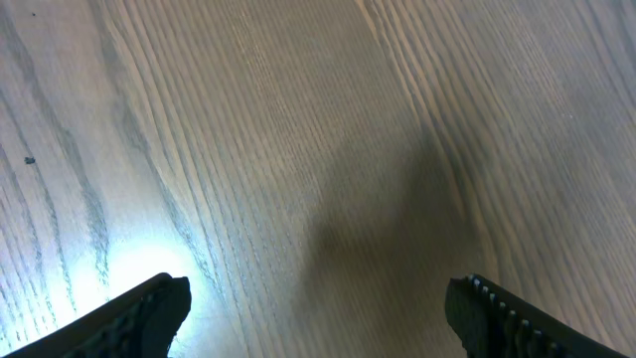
straight-line distance the spot at pixel (51, 89) to the spot at pixel (326, 226) (cm): 21.3
additional distance the spot at pixel (326, 226) beyond the spot at pixel (133, 319) (cm): 15.9
range the spot at pixel (424, 169) to the spot at pixel (504, 251) (cm): 8.8
farthest of the spot at pixel (168, 294) and the spot at pixel (424, 169): spot at pixel (424, 169)
depth of the spot at pixel (384, 339) (cm): 22.5
depth at the spot at pixel (51, 89) (cm): 22.0
